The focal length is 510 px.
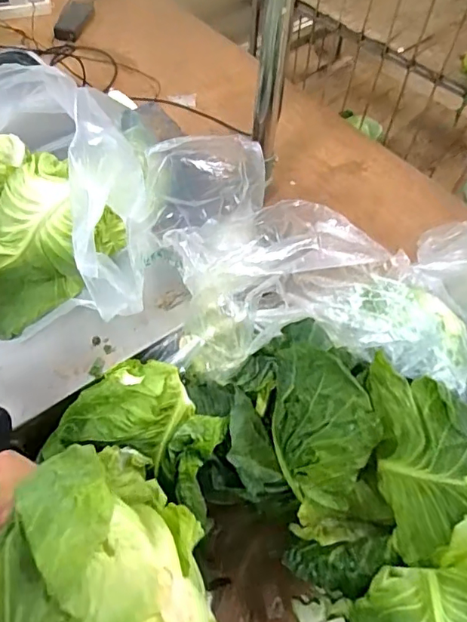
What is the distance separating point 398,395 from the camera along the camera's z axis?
0.535 metres

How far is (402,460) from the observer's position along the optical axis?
532 mm

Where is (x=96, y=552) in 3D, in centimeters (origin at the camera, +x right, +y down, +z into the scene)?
(-7.8, 12.9, 31.4)

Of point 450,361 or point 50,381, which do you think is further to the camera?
point 50,381

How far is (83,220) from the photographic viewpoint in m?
0.468

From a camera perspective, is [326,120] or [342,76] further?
[342,76]

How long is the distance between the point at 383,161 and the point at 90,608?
888 mm

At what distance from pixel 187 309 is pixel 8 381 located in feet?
0.732

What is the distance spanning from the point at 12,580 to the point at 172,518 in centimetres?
10.5

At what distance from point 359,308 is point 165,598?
301mm

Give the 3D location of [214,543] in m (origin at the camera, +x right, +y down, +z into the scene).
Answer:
(-0.025, 0.254, 0.655)

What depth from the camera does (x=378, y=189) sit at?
0.929m

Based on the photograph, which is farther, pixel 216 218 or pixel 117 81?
pixel 117 81

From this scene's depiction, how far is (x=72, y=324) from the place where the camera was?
2.063ft

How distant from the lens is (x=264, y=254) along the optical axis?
0.492m

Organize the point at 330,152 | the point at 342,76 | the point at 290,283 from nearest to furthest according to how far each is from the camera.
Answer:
the point at 290,283, the point at 330,152, the point at 342,76

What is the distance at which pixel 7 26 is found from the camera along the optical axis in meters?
1.079

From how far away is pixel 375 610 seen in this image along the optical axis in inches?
19.92

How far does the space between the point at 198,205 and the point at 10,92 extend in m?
0.298

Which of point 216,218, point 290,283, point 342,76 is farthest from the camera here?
point 342,76

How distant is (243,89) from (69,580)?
937 millimetres

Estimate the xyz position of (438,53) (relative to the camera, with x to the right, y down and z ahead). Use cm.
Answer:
(53.0, -66.4, 126.2)

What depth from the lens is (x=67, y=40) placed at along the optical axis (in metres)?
1.053
